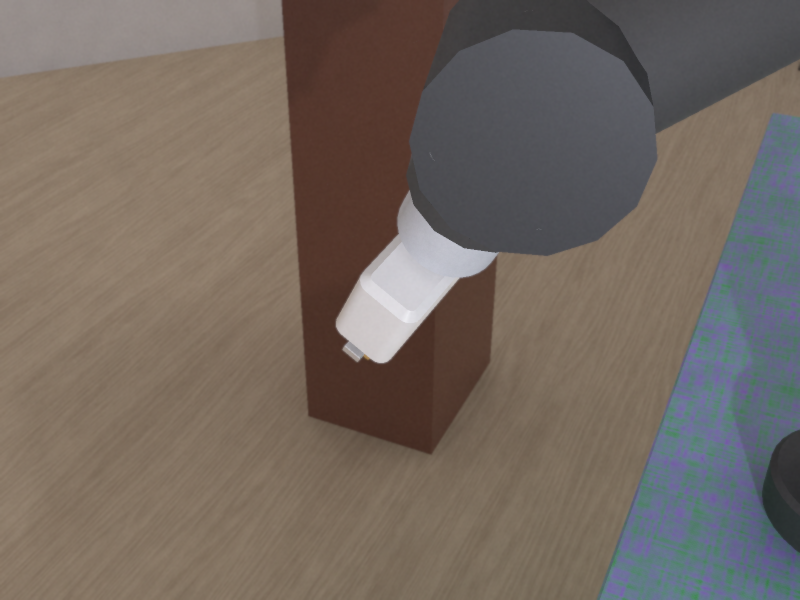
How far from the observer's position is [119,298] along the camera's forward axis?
7.221 feet

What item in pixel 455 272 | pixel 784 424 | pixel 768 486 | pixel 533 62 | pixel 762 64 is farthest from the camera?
pixel 784 424

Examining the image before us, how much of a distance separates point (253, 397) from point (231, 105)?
4.996 feet

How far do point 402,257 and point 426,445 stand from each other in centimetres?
129.6

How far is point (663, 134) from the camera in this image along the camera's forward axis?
2.973 metres

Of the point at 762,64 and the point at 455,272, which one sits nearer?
the point at 762,64

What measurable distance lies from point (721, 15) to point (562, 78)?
0.264 ft

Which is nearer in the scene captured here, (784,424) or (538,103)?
(538,103)

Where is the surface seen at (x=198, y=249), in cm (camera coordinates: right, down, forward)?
(-49.7, -12.5, 238.5)

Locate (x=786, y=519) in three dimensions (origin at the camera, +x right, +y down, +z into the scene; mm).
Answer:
(252, 143, 630)

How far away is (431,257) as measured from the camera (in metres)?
0.481

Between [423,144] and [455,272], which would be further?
[455,272]

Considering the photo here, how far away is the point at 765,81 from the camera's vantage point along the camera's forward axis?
335.1 cm

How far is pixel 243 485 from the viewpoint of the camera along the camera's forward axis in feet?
5.586

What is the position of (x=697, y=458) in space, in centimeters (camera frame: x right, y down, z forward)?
(21.7, 11.6, 70.7)

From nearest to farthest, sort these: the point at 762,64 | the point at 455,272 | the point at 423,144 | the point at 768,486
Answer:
the point at 423,144 → the point at 762,64 → the point at 455,272 → the point at 768,486

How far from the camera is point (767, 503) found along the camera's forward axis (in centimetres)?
65.4

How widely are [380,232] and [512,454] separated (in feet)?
1.661

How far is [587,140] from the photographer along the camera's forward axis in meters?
0.361

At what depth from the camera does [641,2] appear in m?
0.379

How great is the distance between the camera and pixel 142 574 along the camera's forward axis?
5.041 feet

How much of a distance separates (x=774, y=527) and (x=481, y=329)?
4.064 ft

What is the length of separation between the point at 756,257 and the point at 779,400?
225mm
